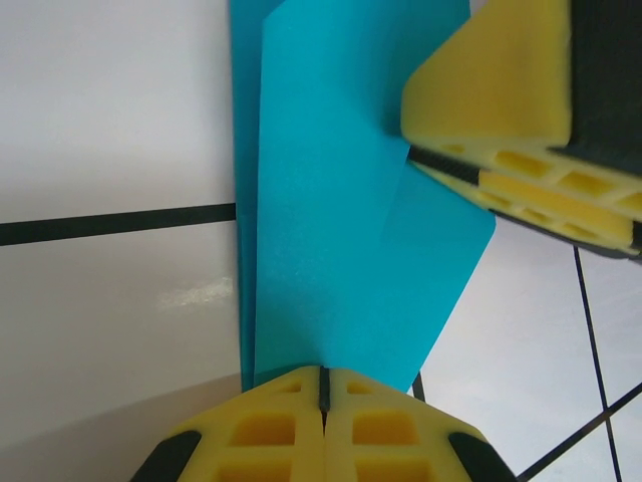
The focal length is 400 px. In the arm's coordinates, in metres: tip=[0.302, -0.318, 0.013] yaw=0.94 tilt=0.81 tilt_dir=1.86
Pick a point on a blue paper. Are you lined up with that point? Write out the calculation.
Blue paper: at (368, 250)
Spot straight below the gripper: (315, 384)
Offset right in the image ~ 0.015 m
Offset up in the image ~ 0.035 m
Image right, in the arm's axes = (cos(yaw), sin(yaw)) = (cos(0.94), sin(0.94)) = (0.590, 0.808)
Image up, in the arm's axes = (-sin(yaw), cos(yaw)) = (-0.808, 0.590)
Move = offset right * image right + offset up * image up = 0.015 * (0.590, 0.808) + 0.035 * (-0.808, 0.590) = (-0.019, 0.033) m
Target = tip + move = (0.302, -0.318) + (-0.019, 0.033) = (0.283, -0.285) m
Distance to move = sqrt((-0.019)**2 + 0.033**2) = 0.038 m
Lined up (within 0.02 m)? 0.038 >= 0.02, so no
